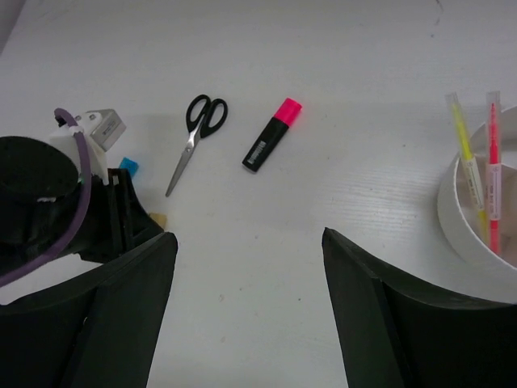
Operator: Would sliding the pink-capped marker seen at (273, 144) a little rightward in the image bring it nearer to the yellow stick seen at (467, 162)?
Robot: Yes
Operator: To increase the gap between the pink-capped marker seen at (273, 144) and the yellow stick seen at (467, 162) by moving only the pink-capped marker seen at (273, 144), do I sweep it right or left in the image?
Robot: Left
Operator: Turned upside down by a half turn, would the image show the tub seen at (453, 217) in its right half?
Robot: No
